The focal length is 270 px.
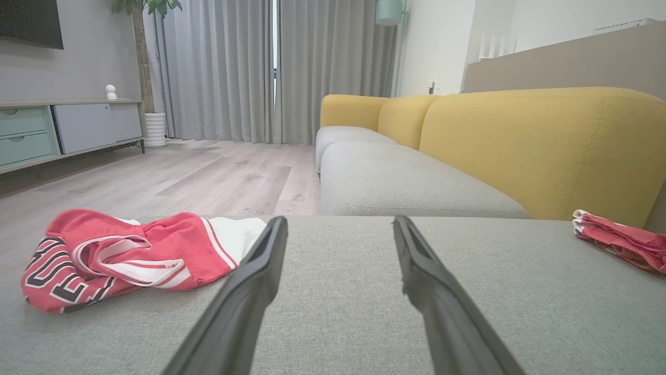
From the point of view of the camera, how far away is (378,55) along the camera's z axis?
11.796ft

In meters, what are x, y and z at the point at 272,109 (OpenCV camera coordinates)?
(-0.797, -1.038, 3.680)

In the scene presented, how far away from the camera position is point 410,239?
91 millimetres

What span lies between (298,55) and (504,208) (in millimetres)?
3421

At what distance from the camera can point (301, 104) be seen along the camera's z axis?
369.8cm

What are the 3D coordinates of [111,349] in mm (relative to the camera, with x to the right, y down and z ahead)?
(-186, 135, 215)

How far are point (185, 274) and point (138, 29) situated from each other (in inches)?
138.50

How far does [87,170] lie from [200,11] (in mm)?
2387

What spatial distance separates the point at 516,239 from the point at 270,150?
3035 millimetres

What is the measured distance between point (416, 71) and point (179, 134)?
10.064 ft

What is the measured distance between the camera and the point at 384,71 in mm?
3656

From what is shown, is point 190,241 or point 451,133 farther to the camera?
point 451,133

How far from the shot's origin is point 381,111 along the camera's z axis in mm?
2809

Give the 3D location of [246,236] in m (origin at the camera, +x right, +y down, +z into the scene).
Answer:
(-0.120, 0.068, 0.374)

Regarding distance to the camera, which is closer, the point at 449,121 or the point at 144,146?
the point at 449,121

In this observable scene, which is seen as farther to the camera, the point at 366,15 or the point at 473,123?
the point at 366,15

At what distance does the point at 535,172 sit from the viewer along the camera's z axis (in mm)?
789

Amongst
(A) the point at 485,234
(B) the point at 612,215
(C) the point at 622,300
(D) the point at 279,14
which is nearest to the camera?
(C) the point at 622,300

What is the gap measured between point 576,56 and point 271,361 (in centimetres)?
142.8

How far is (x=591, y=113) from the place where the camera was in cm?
65.7

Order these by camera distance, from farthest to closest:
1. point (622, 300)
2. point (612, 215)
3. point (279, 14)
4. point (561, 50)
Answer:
point (279, 14) > point (561, 50) > point (612, 215) > point (622, 300)

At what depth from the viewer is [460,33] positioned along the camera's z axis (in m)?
1.900

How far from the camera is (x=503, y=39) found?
68.90 inches
